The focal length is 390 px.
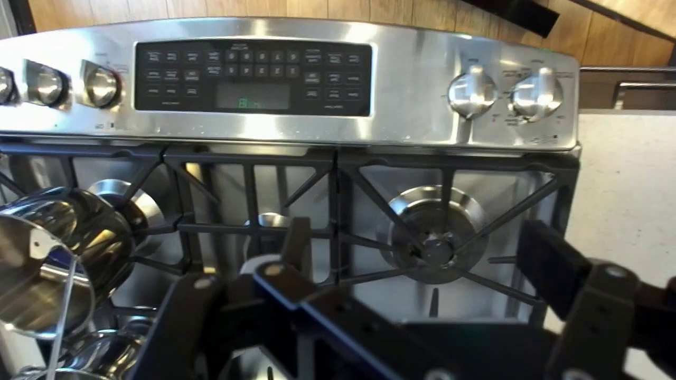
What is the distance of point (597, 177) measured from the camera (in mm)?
468

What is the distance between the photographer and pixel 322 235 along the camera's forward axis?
49.9 cm

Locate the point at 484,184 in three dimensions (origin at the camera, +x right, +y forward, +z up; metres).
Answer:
(0.189, 0.511, 0.009)

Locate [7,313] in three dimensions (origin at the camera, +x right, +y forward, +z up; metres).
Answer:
(-0.412, 0.481, -0.152)

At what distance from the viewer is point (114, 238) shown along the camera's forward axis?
0.489 metres

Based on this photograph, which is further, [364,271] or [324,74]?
[364,271]

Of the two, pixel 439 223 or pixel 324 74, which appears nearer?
pixel 324 74

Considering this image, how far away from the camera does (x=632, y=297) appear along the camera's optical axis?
104 mm

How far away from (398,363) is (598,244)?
1.759ft

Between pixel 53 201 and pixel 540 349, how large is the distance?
1.734ft

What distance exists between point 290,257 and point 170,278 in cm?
51.1

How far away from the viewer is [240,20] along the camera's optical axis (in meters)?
0.459

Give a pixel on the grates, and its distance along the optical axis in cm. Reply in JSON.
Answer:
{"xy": [460, 161], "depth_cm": 44.6}

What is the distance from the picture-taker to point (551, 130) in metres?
0.430

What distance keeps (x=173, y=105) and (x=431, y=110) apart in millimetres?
310

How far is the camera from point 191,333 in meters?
0.088

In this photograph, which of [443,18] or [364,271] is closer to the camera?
[443,18]

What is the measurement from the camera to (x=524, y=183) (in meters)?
0.498
